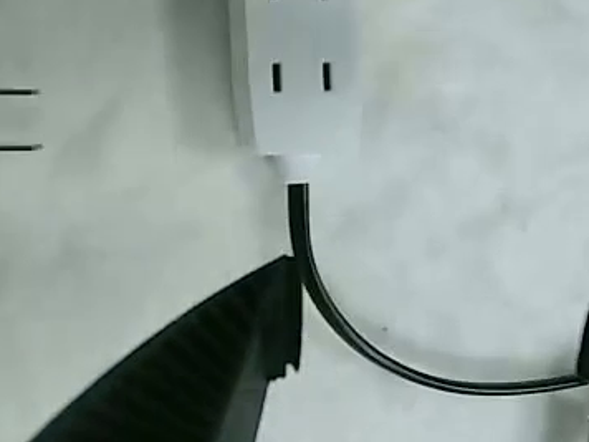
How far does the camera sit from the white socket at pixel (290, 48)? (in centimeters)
approximately 17.4 cm
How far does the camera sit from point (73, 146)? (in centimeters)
approximately 18.7 cm
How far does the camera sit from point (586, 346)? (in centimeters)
approximately 11.8 cm
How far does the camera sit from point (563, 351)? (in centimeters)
approximately 21.9 cm
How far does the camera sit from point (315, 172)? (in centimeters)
approximately 19.9 cm
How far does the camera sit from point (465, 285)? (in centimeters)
approximately 21.1 cm
